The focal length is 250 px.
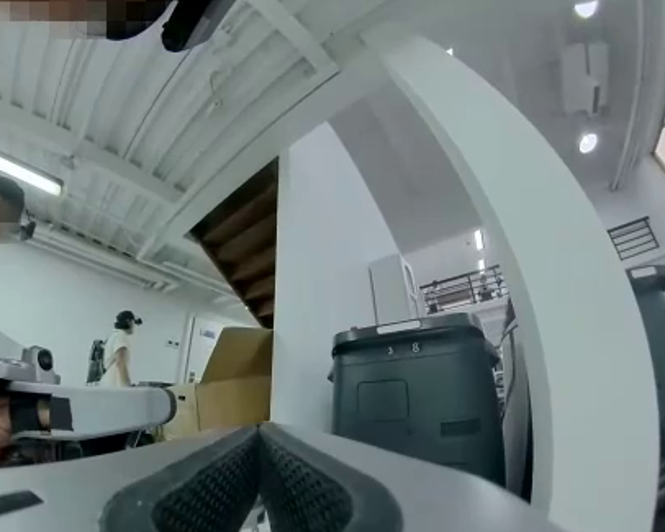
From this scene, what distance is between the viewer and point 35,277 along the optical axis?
1647mm

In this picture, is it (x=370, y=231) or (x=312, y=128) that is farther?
(x=370, y=231)

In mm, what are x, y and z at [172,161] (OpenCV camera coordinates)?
(-1346, -993, 1837)

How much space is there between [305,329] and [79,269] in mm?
3380

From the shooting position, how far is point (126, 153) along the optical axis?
5.315 feet

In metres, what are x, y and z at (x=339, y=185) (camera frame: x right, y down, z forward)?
(0.085, -0.754, 2.361)

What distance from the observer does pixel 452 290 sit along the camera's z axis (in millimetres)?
5815

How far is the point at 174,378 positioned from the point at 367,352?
338.5 cm

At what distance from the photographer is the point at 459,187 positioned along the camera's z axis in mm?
3609

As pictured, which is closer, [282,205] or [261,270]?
[282,205]

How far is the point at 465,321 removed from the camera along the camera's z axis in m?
0.716

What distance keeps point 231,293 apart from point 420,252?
364.6 centimetres

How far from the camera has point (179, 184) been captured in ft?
6.749

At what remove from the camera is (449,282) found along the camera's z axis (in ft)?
19.293

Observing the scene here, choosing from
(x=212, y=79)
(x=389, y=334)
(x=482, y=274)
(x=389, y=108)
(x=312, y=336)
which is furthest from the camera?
(x=482, y=274)

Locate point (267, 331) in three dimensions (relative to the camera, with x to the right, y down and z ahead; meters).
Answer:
(-0.272, 0.282, 1.012)

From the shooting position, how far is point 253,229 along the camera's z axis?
2364 millimetres

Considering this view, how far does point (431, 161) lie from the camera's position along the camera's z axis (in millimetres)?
3181

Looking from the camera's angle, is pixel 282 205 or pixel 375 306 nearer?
pixel 282 205

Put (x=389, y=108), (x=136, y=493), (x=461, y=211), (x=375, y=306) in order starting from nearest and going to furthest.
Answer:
(x=136, y=493) → (x=375, y=306) → (x=389, y=108) → (x=461, y=211)

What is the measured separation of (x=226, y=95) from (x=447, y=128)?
154.5 centimetres

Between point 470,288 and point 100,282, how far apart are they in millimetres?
7061

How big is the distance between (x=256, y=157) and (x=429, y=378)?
173.2cm
